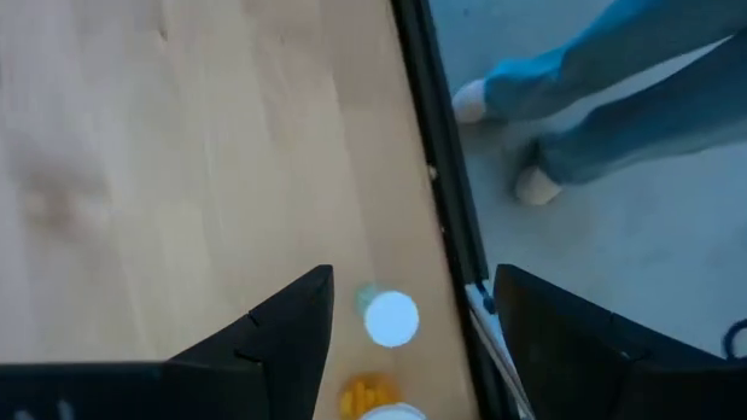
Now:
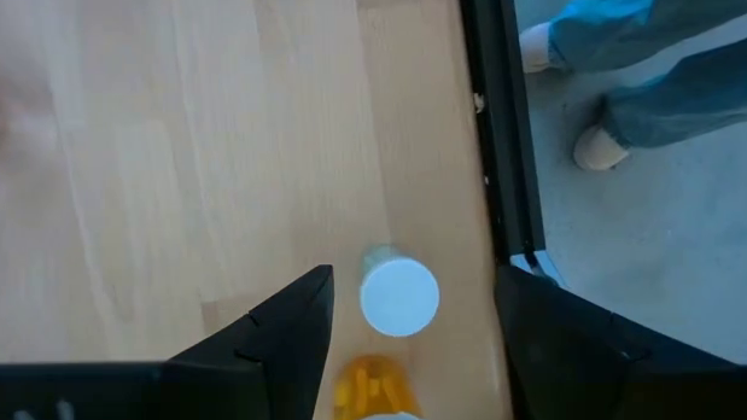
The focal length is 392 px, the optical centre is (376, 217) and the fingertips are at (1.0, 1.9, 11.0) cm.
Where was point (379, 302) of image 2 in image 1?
[378, 319]
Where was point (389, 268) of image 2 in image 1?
[384, 299]
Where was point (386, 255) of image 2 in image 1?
[376, 291]
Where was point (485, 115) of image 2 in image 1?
[438, 180]
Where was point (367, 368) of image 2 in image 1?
[364, 381]
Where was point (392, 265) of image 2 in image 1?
[387, 297]
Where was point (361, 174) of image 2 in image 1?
[350, 231]
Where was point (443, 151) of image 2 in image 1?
[409, 210]
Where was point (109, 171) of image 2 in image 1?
[153, 241]
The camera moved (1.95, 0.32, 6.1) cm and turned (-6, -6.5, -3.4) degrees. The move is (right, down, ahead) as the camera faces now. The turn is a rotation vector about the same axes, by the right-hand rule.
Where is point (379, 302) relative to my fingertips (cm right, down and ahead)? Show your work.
Match in image 1: (378, 319)
Lens distortion: small
Without the rotation = (378, 319) rotated by (6, 6.5, 3.4) degrees = (417, 278)
Disparity in x = 417 - 379 = 38 px
Pixels from centre = 417 - 376 = 41 px
Depth = (focal length × move right - pixels from centre × move ahead) / disparity = (392 × 1.95 - 41 × 6.1) / 38 = (764.4 - 250.1) / 38 = 514.3 / 38 = 13.5 cm
Right of the camera = (x - centre x) × depth / focal length = (379 - 376) × 13.5 / 392 = 0.1 cm
Down from the camera = (y - centre y) × depth / focal length = (302 - 217) × 13.5 / 392 = 2.9 cm
Offset = (right, down, depth) - fingertips = (0.1, 2.9, 13.5) - (1.0, 1.9, 11.0) = (-0.9, 1.0, 2.5) cm
Would the fingertips close on that exact spot? no
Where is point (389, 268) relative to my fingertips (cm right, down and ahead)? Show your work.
Match in image 1: (384, 299)
Lens distortion: small
Without the rotation = (384, 299) rotated by (6, 6.5, 3.4) degrees = (425, 259)
Disparity in x = 425 - 389 = 36 px
Pixels from centre = 425 - 376 = 49 px
Depth = (focal length × move right - pixels from centre × move ahead) / disparity = (392 × 1.95 - 49 × 6.1) / 36 = (764.4 - 298.9) / 36 = 465.5 / 36 = 12.9 cm
Right of the camera = (x - centre x) × depth / focal length = (389 - 376) × 12.9 / 392 = 0.4 cm
Down from the camera = (y - centre y) × depth / focal length = (268 - 217) × 12.9 / 392 = 1.7 cm
Offset = (right, down, depth) - fingertips = (0.4, 1.7, 12.9) - (1.0, 1.9, 11.0) = (-0.6, -0.2, 1.9) cm
Would the fingertips close on that exact spot? no
